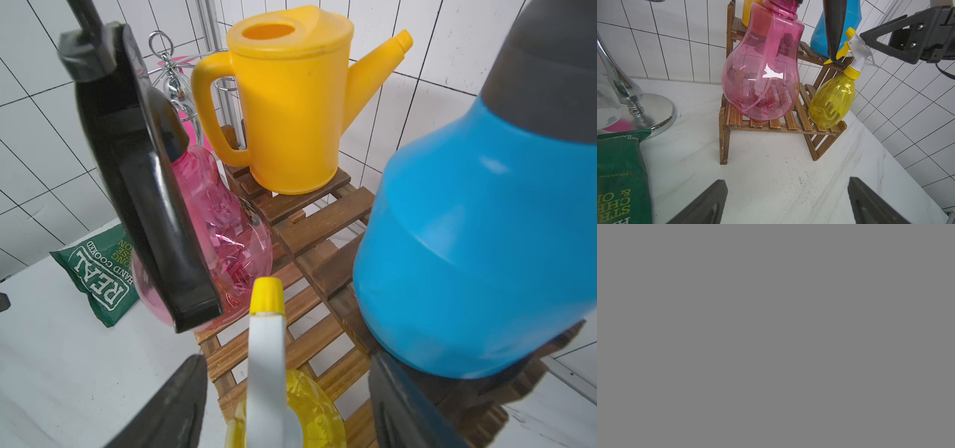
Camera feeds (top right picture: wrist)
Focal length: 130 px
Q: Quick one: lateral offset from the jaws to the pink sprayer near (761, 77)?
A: 0.031 meters left
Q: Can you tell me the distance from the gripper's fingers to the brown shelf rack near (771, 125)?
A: about 0.165 meters
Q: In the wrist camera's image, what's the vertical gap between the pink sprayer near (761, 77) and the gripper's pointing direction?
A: 0.046 meters up
